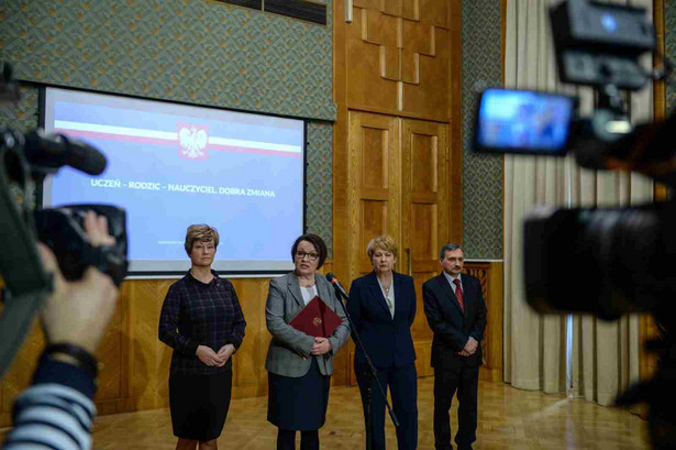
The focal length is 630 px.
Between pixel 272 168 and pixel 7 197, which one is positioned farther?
pixel 272 168

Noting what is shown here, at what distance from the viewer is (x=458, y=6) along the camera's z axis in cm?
754

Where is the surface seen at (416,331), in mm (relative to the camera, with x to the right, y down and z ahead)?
(864, 1180, 6930)

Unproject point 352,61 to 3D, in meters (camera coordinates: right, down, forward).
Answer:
(0.15, -1.76, 6.74)

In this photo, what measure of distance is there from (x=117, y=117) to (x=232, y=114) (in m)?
1.09

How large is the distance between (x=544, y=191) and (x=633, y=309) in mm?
5724

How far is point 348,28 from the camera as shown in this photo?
6.72 m

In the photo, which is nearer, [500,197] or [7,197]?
[7,197]

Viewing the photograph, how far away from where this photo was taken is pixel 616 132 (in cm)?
100

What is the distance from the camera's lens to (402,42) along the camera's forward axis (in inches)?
279

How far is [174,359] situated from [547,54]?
508cm

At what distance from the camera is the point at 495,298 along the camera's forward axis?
6.85 meters

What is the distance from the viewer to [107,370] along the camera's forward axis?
5312 millimetres

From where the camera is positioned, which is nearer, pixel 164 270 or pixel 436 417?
pixel 436 417

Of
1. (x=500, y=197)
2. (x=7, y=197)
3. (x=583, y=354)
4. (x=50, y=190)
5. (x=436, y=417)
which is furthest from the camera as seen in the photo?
(x=500, y=197)

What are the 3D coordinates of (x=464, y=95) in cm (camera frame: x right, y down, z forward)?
(151, -155, 750)

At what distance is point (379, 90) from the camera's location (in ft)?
22.7

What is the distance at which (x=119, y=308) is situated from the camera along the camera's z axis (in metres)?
5.34

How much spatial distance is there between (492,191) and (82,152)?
6527mm

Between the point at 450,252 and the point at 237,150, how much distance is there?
8.56ft

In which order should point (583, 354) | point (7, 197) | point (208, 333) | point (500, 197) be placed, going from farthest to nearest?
1. point (500, 197)
2. point (583, 354)
3. point (208, 333)
4. point (7, 197)

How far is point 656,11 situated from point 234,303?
453 cm

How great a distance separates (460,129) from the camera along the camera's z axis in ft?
24.5
